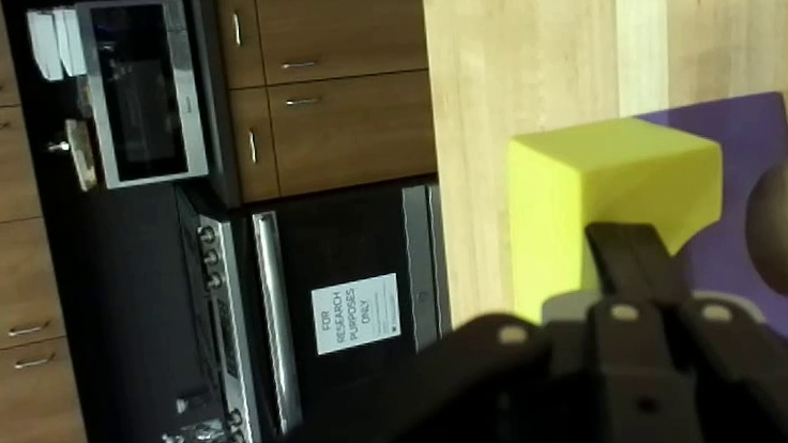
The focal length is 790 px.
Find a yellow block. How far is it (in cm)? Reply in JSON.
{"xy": [624, 169], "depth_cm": 17.0}
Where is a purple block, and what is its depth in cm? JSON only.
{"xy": [743, 123], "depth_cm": 21.3}
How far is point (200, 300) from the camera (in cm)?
268.5
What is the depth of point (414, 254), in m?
2.709
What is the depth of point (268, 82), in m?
2.349
